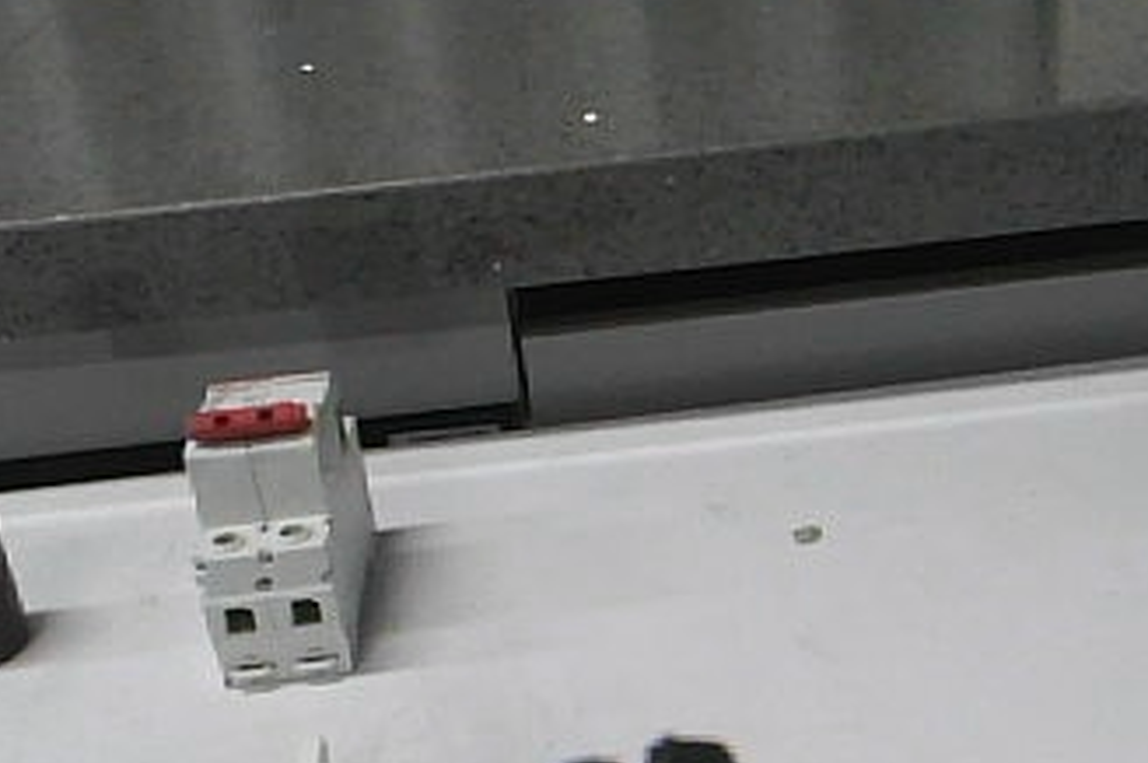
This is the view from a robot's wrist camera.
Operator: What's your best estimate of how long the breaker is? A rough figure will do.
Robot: Best guess, 3 inches.
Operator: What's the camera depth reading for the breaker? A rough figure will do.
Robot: Estimated at 18 inches.
